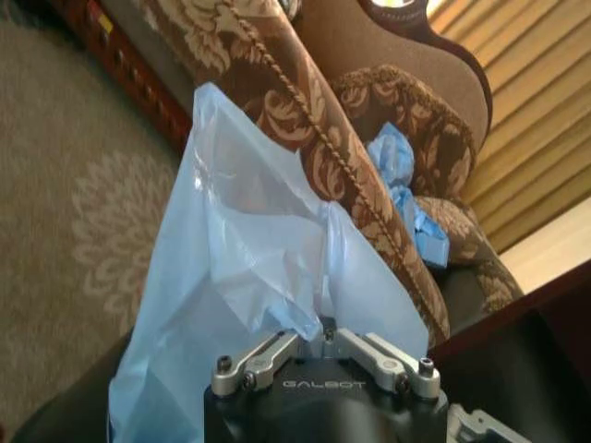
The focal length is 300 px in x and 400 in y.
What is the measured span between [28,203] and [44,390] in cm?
25.9

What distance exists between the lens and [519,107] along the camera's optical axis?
2397 mm

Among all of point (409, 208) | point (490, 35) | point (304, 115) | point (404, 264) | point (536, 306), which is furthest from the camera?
point (490, 35)

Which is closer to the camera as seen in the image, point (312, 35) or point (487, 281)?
point (487, 281)

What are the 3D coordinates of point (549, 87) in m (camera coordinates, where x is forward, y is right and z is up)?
(2.316, 1.931, 0.795)

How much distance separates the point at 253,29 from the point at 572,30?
2622mm

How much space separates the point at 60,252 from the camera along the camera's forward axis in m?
0.561

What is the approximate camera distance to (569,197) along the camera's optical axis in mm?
2682

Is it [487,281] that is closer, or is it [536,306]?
[536,306]

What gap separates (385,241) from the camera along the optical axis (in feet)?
2.943

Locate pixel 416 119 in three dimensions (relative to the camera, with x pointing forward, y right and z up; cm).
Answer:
(143.3, 55.3, 37.6)

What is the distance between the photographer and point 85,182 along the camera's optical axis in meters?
0.658

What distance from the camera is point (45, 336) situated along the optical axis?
19.47 inches

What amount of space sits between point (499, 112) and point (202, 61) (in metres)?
2.566

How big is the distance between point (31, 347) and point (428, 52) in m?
1.821

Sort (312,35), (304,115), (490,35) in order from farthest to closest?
(490,35), (312,35), (304,115)

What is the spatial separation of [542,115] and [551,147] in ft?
0.870

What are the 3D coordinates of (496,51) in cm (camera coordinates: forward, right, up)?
(219.7, 144.1, 95.4)

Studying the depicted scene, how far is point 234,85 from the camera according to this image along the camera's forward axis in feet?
2.244

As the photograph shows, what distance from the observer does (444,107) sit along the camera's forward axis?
58.43 inches

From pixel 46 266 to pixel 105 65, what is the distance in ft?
1.309

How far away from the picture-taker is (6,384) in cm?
43.4

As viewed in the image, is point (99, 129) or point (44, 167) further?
point (99, 129)
